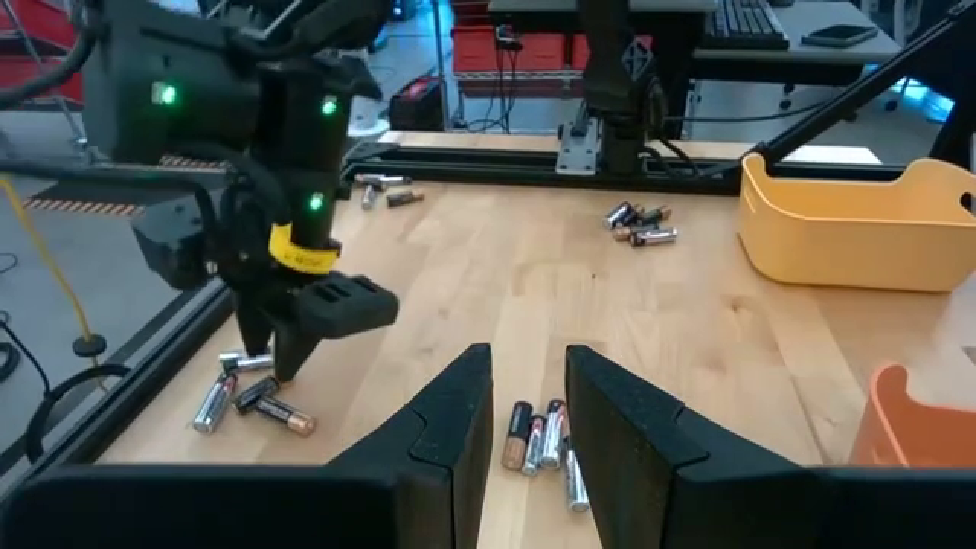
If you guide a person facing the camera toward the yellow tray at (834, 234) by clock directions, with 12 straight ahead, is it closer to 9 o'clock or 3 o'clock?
9 o'clock
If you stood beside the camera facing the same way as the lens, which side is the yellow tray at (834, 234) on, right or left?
right
